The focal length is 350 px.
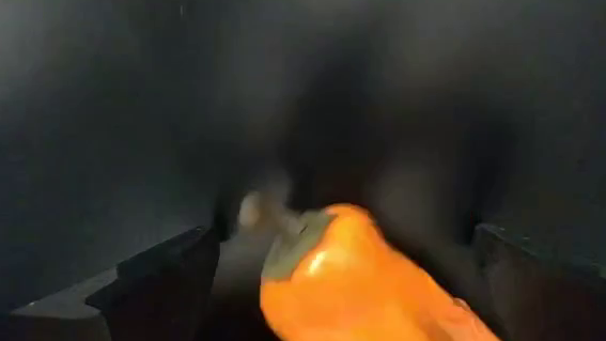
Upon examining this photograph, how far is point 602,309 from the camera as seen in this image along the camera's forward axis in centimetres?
6.0

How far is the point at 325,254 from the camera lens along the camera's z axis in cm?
8.8

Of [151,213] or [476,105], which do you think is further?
[151,213]

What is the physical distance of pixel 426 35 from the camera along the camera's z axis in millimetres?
91

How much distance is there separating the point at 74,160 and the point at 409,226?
0.108m

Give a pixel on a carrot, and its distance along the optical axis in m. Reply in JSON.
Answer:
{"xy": [370, 296], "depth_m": 0.088}

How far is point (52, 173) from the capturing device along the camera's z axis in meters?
0.114

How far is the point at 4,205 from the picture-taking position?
0.119 m

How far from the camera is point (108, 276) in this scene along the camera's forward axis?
71 millimetres

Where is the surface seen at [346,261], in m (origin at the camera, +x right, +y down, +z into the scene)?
(0.011, 0.023, 0.087)

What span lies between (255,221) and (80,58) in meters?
0.069

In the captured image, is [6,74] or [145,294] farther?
[6,74]

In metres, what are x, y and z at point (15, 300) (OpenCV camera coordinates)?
(-0.109, 0.049, 0.133)

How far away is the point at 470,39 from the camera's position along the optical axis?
90mm

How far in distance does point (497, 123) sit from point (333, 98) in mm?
47

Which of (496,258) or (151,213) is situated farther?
(151,213)

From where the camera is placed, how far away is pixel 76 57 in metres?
0.101

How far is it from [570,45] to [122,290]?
120 millimetres
